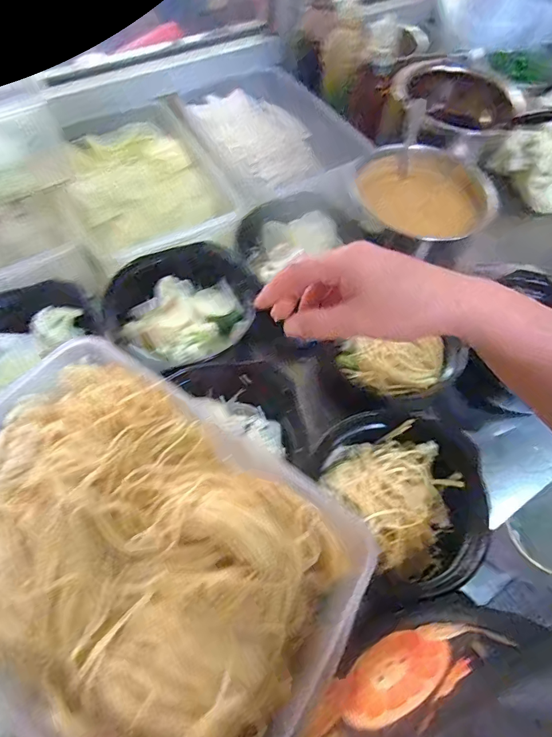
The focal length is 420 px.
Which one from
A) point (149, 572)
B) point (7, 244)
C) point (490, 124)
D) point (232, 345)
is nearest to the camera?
point (149, 572)

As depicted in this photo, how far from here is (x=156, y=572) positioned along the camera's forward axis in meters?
0.274

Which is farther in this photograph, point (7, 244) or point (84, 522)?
point (7, 244)

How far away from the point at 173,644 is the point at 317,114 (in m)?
0.794

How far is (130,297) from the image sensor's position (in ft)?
1.827

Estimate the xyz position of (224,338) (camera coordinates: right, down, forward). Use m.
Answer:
(-0.061, -0.036, 0.503)

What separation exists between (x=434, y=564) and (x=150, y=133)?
2.351 feet

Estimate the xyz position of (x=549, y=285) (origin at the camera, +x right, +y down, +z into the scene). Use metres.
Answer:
(0.356, -0.108, 0.547)

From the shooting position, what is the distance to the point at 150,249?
1.859 feet

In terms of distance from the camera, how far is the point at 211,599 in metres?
0.261

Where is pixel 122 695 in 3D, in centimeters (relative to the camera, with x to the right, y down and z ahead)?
(-8.8, 18.7, 24.0)

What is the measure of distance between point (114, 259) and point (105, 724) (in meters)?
0.482

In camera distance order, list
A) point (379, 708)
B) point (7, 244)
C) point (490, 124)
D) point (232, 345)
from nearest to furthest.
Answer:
point (379, 708) → point (232, 345) → point (7, 244) → point (490, 124)

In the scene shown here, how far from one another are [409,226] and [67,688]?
66.8cm

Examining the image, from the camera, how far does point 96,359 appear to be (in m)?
0.362

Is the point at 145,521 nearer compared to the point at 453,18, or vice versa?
the point at 145,521

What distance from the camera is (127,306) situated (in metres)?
0.553

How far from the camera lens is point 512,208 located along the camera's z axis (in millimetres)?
768

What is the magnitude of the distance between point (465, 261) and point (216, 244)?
0.364 meters

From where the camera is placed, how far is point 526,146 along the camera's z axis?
0.707 metres

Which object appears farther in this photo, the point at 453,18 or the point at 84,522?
the point at 453,18

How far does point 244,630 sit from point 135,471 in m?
0.130

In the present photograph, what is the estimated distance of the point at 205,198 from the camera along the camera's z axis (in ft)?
2.046
